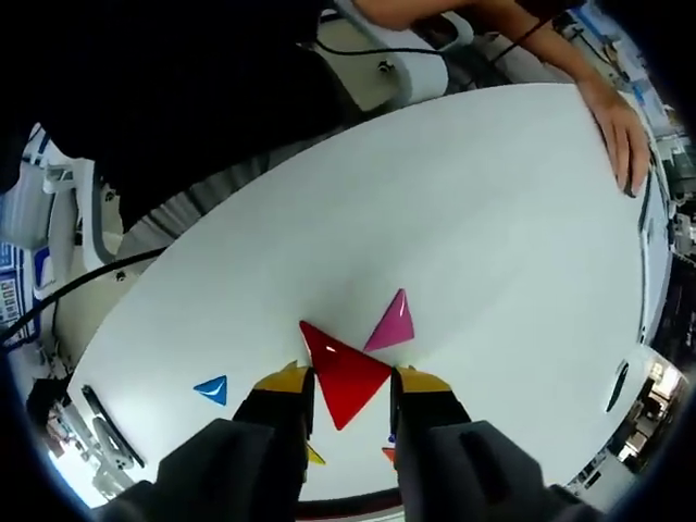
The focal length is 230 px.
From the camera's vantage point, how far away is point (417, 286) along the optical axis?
119mm

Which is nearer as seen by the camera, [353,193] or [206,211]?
[353,193]

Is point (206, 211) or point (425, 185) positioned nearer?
point (425, 185)

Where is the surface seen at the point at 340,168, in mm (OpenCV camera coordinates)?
(-5, -50, 114)

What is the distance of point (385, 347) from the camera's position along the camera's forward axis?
121mm

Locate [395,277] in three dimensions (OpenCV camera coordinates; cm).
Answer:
(2.3, 0.8, 11.8)

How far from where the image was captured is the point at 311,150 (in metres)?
0.113

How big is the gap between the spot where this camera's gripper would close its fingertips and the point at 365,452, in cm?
8.8

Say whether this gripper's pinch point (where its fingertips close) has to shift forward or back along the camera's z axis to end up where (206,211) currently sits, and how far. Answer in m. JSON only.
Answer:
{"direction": "forward", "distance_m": 0.068}

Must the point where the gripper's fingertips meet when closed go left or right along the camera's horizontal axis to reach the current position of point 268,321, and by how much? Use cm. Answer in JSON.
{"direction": "left", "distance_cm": 5.8}

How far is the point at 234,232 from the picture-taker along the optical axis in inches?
4.57

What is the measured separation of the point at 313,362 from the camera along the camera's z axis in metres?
0.118

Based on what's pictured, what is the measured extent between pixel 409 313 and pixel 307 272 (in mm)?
59

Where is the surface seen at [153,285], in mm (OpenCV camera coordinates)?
(-140, 16, 118)

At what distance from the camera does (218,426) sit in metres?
0.048

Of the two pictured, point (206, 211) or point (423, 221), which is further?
point (206, 211)

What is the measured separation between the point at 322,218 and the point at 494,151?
0.116 m

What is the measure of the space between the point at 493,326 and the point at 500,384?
53 mm

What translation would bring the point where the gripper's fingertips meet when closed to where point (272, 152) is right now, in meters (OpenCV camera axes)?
(-0.088, -0.162, 0.069)

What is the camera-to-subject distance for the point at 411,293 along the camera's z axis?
0.119 meters

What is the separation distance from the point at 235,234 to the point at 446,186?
0.395ft

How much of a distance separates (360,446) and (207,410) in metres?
0.121

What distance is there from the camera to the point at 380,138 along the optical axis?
0.113 metres

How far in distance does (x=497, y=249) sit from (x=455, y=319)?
4.9cm

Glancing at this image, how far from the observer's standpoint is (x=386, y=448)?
128 millimetres
